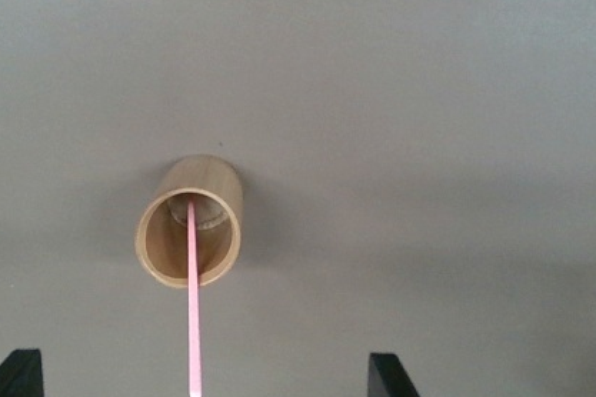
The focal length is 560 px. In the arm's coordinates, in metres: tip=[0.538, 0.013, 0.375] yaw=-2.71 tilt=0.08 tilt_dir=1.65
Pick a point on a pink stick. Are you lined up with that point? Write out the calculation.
Pink stick: pixel (192, 220)
Spot straight below the gripper: (242, 154)
Offset right in the picture: about -0.042 m
Offset up in the picture: about -0.043 m
Picture right, in the arm's axes = (cos(yaw), sin(yaw)) = (cos(-2.71), sin(-2.71)) = (-0.908, -0.418)
Picture up, in the arm's axes = (-sin(yaw), cos(yaw)) = (0.418, -0.908)
Move = offset right * picture right + offset up * picture up = -0.042 * (-0.908, -0.418) + (-0.043) * (0.418, -0.908) = (0.020, 0.057) m
Target = tip + move = (0.538, 0.013) + (0.020, 0.057) = (0.558, 0.070) m
Distance to move = sqrt(0.020^2 + 0.057^2) = 0.060 m
Lined up (within 0.02 m)? 0.060 >= 0.02, so no
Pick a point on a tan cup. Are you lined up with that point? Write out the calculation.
Tan cup: pixel (205, 177)
Spot straight below the gripper: (242, 154)
Offset right in the picture: about -0.028 m
Offset up in the picture: about -0.004 m
Picture right, in the arm's axes = (cos(yaw), sin(yaw)) = (cos(-2.71), sin(-2.71)) = (-0.908, -0.418)
Picture up, in the arm's axes = (-sin(yaw), cos(yaw)) = (0.418, -0.908)
Move = offset right * picture right + offset up * picture up = -0.028 * (-0.908, -0.418) + (-0.004) * (0.418, -0.908) = (0.024, 0.015) m
Target = tip + move = (0.538, 0.013) + (0.024, 0.015) = (0.562, 0.028) m
Distance to move = sqrt(0.024^2 + 0.015^2) = 0.028 m
Lined up (within 0.02 m)? 0.028 >= 0.02, so no
